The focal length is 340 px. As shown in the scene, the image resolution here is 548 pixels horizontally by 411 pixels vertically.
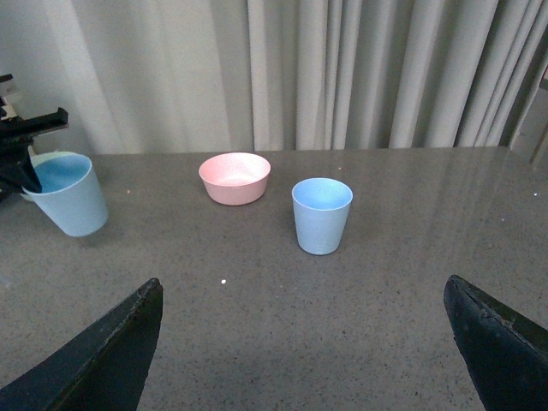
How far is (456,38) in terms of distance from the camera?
0.616 m

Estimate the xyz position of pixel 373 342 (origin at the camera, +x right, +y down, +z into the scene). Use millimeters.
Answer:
(101, 136, 346)

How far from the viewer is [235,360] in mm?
331

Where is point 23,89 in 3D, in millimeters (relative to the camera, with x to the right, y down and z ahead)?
(-500, -239, 673)

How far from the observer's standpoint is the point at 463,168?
0.675 meters

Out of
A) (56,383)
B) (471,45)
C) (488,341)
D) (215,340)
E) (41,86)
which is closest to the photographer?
(56,383)

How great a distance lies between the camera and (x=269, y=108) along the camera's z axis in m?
0.691

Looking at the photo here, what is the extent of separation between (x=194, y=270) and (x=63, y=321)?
0.152m

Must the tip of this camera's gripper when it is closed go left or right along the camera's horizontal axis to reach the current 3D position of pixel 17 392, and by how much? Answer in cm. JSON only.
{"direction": "left", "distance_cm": 5.3}

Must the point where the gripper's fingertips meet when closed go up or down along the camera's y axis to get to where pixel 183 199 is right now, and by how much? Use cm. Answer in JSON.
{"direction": "up", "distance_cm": 4.0}

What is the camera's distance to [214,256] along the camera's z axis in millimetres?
459

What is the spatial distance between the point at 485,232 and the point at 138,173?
0.610 metres

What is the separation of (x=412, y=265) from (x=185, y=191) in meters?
0.389

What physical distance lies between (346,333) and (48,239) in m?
0.436

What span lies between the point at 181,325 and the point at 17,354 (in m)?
0.161

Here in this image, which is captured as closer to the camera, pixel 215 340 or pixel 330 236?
pixel 215 340

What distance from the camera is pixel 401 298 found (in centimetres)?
39.4

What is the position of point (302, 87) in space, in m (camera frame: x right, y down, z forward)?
(0.055, -0.238, 0.664)

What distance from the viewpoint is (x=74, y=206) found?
42.3 centimetres

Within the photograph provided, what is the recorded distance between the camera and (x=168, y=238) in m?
0.492

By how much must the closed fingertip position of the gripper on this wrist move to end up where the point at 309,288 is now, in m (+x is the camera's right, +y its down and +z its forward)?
(0.034, 0.072, 0.309)

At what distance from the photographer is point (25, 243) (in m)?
0.486

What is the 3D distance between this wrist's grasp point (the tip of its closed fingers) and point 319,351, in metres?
0.268

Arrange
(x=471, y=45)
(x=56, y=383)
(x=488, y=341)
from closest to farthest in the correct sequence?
(x=56, y=383) → (x=488, y=341) → (x=471, y=45)

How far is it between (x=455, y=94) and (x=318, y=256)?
465 mm

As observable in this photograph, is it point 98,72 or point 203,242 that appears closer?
point 203,242
